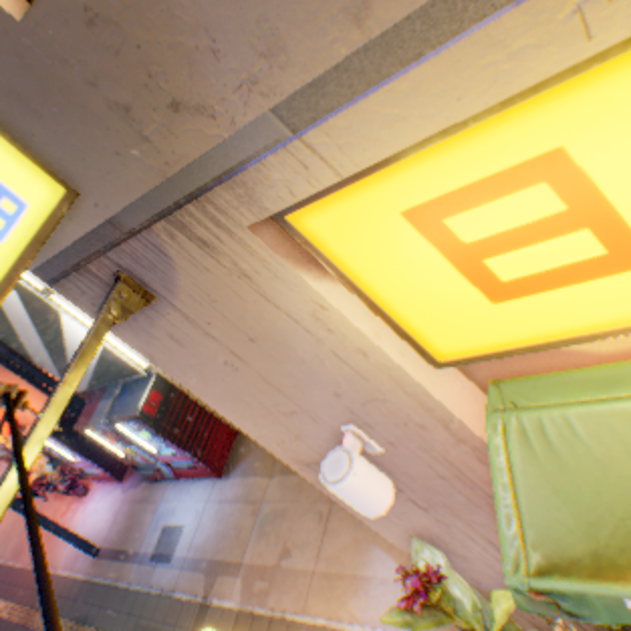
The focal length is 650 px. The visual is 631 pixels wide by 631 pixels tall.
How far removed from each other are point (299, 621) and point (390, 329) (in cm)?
637

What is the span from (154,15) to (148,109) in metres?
0.48

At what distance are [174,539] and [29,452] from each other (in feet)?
30.0

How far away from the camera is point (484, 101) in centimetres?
223

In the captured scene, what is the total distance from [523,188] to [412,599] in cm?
338

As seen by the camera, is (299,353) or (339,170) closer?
(339,170)

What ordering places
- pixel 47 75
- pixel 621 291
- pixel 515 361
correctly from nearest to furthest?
pixel 47 75 → pixel 621 291 → pixel 515 361

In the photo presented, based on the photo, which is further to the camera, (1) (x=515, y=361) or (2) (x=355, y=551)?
(2) (x=355, y=551)

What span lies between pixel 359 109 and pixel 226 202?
0.88 m

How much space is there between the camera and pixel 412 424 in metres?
4.22

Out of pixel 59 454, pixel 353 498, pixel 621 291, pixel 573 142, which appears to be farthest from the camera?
pixel 59 454

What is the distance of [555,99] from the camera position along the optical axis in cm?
231

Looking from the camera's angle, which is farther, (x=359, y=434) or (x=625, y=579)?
(x=359, y=434)

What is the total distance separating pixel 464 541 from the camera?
18.1 ft

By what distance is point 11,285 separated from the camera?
9.47ft

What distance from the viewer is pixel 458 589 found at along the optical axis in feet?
17.9

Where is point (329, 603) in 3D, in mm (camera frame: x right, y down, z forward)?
(90, 3550, 8667)

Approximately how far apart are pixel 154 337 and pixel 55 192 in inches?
56.5

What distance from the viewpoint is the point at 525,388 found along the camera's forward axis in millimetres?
3919

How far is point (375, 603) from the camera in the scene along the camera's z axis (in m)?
8.24

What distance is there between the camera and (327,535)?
9.36 metres

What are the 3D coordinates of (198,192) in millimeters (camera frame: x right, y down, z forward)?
(-567, -592, 2992)

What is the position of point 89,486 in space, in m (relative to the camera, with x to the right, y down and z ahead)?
(-5.39, 4.01, 15.13)
